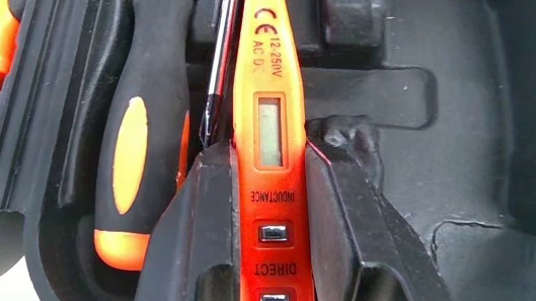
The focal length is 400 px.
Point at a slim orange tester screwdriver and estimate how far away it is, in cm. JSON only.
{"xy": [269, 109], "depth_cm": 9.4}
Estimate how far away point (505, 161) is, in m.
0.112
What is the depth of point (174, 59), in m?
0.117
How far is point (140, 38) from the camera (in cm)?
11.9
